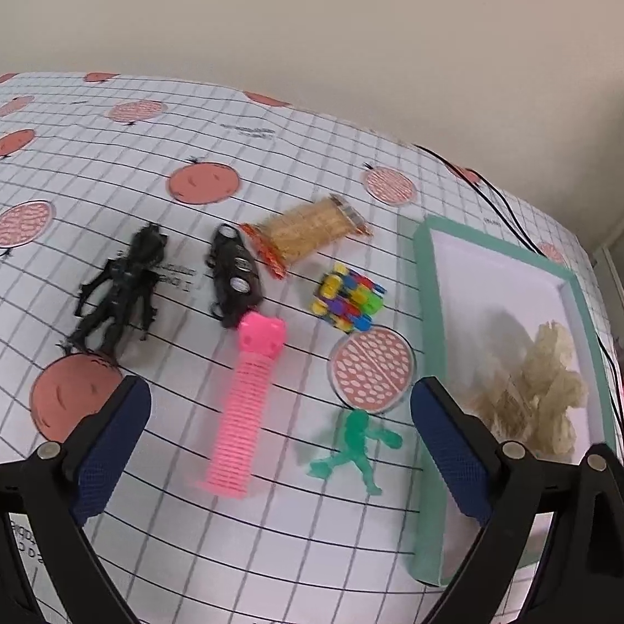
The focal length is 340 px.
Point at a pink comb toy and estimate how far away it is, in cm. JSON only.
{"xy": [244, 406], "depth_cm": 17.1}
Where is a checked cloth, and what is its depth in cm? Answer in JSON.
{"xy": [4, 215], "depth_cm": 24.3}
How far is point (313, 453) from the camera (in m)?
0.185
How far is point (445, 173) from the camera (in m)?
0.393
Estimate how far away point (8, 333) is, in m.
0.186
